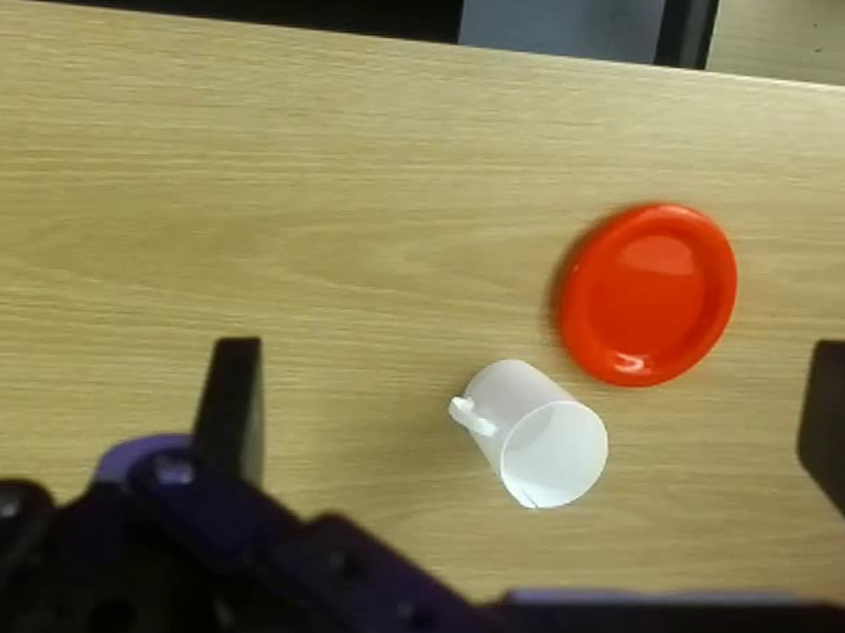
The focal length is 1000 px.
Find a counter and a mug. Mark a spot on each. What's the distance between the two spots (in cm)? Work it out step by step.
Counter: at (95, 194), depth ≈ 60.6 cm
Mug: at (534, 436), depth ≈ 62.6 cm
Offset across the image ≈ 31.0 cm
Depth offset = 62.6 − 60.6 = 2.0 cm
Straight-line distance = √(offset across the image² + depth offset²) = √(31.0² + 2.0²) = 31.1 cm
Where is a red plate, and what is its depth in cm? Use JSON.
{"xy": [652, 294], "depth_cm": 70.3}
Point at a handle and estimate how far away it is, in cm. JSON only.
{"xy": [472, 417], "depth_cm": 64.0}
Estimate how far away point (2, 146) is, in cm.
58.6
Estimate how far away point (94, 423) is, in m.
0.645
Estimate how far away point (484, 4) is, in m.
1.283
